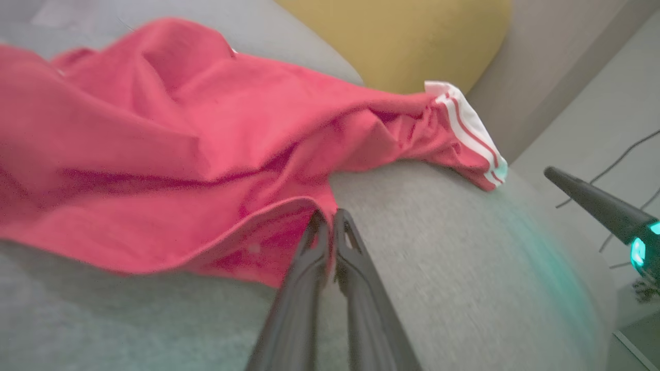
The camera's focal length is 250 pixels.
distance from camera to the surface at (348, 46) in centimeters?
=> 76.2
Work out how far the surface at (512, 132) is from the camera's viewpoint. Report lengths in centimeters.
=> 72.9
How far is the surface at (84, 286) from me, looking through this camera in centimeters?
=> 8.6
Depth of the surface at (389, 53) minus depth of the surface at (62, 349) in centimeters?
=> 58.2
the depth at the surface at (349, 38) in centimeters?
=> 75.8
What's the z-distance of the surface at (112, 349) from the camera in centimeters?
=> 7.9
